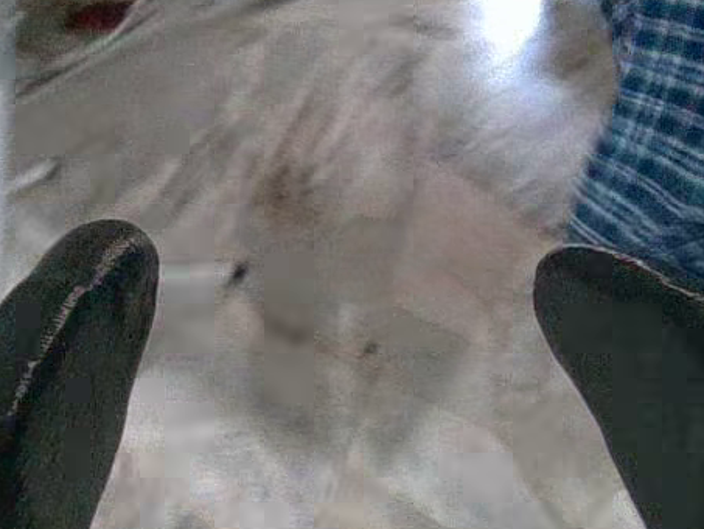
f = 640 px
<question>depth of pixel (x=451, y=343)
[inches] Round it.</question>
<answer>40 inches</answer>
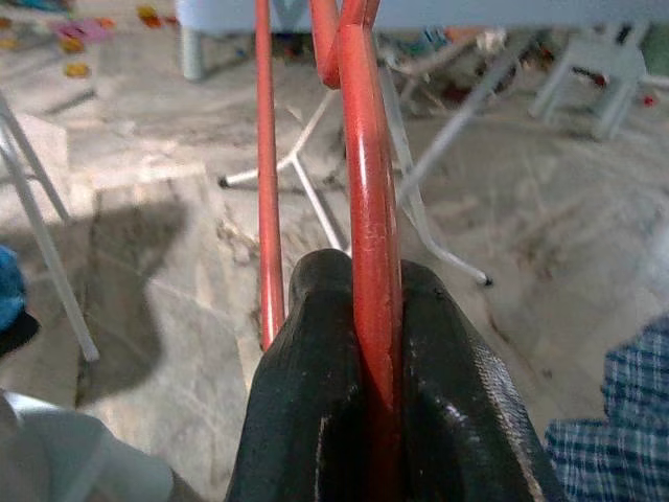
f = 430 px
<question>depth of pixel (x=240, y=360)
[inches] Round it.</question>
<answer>35 inches</answer>
